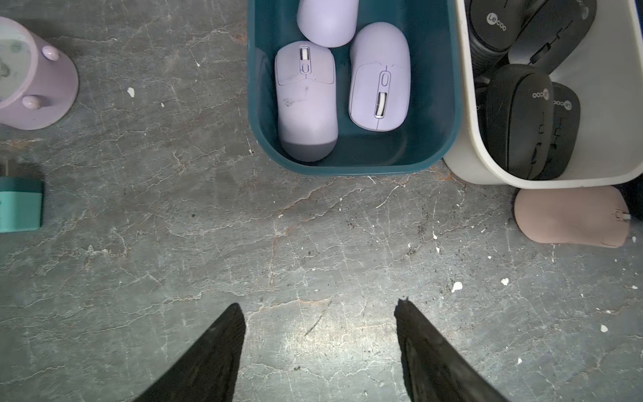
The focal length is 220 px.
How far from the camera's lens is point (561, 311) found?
23.1 cm

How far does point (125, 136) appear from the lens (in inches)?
8.87

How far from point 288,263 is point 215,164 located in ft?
0.387

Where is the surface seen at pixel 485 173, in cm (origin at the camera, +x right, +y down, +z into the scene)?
(13.7, -1.5, 18.7)

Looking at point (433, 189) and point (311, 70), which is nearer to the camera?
point (311, 70)

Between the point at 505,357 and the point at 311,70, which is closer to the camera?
the point at 311,70

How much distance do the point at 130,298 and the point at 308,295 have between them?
0.167 metres

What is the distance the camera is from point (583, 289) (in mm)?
235

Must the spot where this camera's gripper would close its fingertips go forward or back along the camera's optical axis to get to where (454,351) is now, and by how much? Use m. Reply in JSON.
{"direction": "back", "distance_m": 0.034}

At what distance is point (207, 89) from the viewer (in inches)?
9.23

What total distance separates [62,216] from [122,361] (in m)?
0.140

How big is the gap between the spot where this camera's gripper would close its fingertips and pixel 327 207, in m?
0.138

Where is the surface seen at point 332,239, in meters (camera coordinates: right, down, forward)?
(0.012, 0.044, 0.226)

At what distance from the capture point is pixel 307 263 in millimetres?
222

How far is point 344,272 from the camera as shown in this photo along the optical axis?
0.223 m

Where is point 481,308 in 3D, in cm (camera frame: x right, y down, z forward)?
(16.2, 11.0, 22.7)

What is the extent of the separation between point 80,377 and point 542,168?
0.454m

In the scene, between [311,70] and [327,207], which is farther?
[327,207]

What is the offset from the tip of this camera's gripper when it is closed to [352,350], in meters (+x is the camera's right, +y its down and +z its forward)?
(0.030, 0.092, 0.121)

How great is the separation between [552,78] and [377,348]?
1.087 feet

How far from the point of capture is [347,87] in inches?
9.36

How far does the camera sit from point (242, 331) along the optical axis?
91 mm

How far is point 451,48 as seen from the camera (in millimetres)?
181

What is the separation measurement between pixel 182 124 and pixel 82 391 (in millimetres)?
243

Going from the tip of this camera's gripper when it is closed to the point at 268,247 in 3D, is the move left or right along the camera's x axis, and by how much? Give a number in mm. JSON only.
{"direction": "left", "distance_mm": 52}
